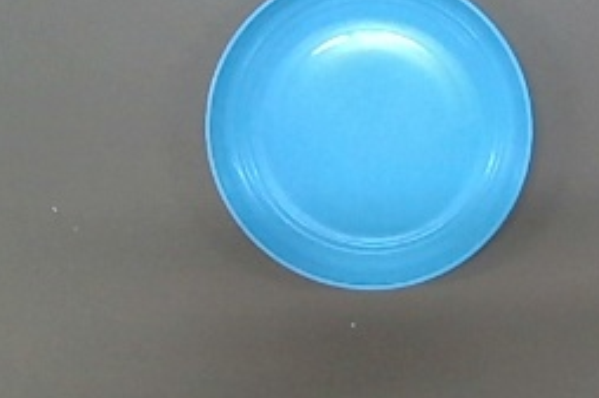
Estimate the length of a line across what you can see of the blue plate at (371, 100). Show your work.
Real span ≈ 19.8 cm
Edges: (206, 128), (531, 128)
Apparent span = 531 − 206 = 325 px
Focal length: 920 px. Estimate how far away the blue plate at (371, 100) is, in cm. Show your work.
Distance from the camera = focal length × real span / apparent span = 920 × 19.8 / 325 = 56.0 cm
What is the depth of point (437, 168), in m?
0.572
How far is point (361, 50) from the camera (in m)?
0.564
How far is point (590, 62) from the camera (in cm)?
57.0
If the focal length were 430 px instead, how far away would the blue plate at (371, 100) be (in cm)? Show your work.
Distance from the camera = focal length × real span / apparent span = 430 × 19.8 / 325 = 26.2 cm
